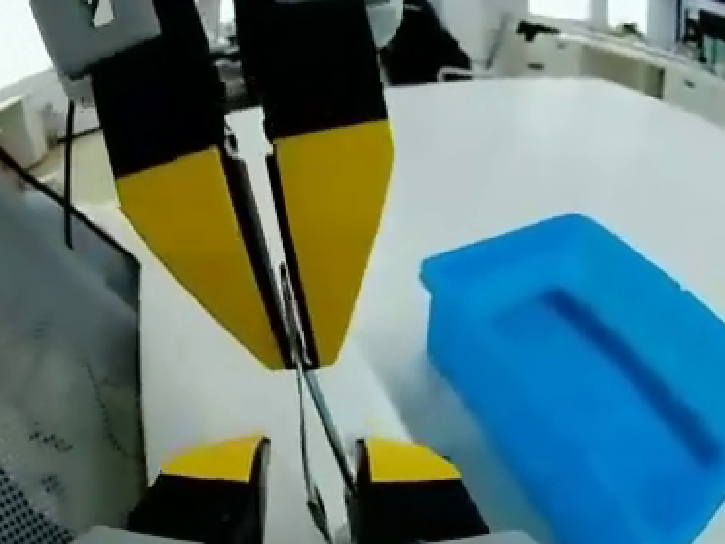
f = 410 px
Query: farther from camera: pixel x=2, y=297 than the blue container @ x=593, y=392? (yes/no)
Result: No
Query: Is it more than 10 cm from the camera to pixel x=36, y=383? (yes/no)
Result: Yes
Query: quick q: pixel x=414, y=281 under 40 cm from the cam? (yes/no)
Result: Yes
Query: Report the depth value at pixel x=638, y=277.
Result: 0.189 m
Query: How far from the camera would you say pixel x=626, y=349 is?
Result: 0.199 m
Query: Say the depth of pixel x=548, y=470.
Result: 0.133 m
